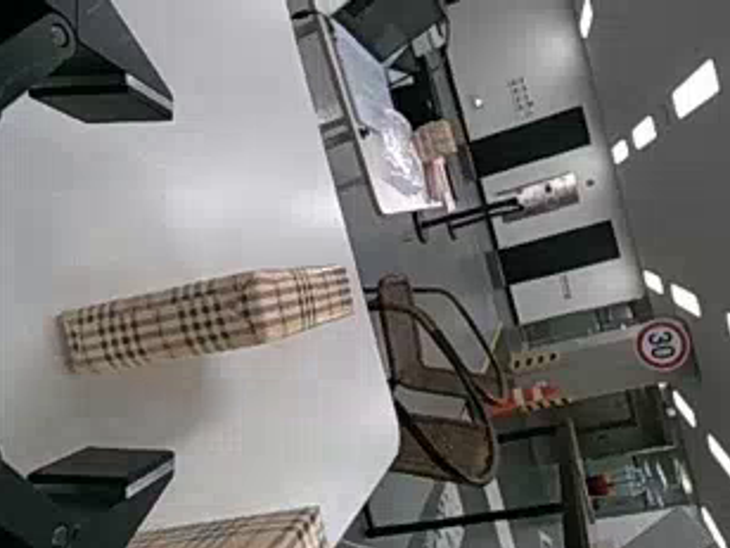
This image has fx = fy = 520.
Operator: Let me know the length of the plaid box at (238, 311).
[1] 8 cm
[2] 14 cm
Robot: 2
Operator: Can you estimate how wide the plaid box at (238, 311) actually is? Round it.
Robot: 3 cm.
